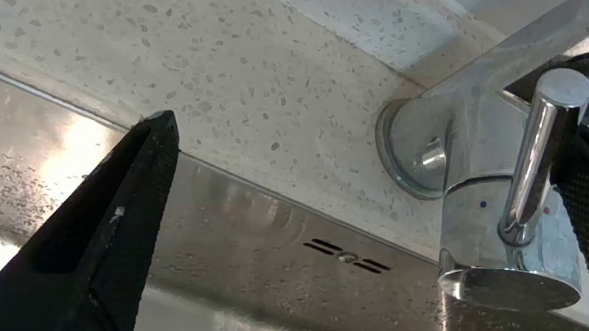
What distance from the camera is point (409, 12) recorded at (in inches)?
8.70

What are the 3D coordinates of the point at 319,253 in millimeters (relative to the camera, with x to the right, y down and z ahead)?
(14, 46, 254)

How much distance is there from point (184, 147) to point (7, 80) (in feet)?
0.21

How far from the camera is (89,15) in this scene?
179 millimetres

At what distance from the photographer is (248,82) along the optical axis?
20.6 centimetres

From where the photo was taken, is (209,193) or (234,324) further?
(234,324)

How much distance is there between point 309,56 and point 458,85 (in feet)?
0.23

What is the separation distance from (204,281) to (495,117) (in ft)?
0.83

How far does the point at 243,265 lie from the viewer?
30.0cm

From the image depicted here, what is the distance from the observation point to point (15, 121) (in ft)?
0.63

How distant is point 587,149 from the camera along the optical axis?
102 mm

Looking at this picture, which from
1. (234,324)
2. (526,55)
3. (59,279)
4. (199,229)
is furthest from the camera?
(234,324)

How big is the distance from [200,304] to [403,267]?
21.4 cm

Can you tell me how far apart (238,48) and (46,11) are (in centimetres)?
7.4

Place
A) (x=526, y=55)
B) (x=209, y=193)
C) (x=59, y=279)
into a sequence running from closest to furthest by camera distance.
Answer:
(x=59, y=279), (x=526, y=55), (x=209, y=193)

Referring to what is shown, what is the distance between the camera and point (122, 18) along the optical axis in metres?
0.18

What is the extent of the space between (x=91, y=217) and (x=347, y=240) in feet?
0.51

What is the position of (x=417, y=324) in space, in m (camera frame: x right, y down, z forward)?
(0.089, 0.114, 0.341)

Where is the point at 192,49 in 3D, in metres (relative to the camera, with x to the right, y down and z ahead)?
(-0.042, -0.048, 0.197)

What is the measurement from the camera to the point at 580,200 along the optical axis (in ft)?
0.34

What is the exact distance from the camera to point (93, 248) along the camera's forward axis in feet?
0.27

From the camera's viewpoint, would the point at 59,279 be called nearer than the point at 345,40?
Yes
